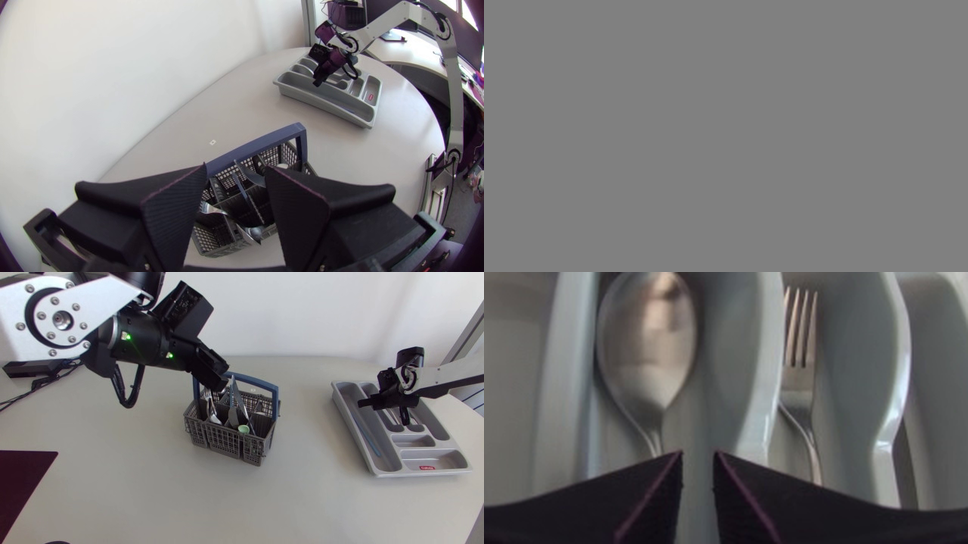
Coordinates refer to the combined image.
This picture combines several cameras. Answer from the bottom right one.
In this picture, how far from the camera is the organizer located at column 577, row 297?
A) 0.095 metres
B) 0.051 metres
A
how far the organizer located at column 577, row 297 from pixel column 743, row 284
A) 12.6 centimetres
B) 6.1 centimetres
B
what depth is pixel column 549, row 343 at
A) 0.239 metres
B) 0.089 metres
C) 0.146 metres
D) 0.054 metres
B
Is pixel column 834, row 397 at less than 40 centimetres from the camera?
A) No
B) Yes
B
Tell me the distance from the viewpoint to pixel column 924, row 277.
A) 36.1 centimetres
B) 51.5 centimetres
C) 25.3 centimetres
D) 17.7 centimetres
D
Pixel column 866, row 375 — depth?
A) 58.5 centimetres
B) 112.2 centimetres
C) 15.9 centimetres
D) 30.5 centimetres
C
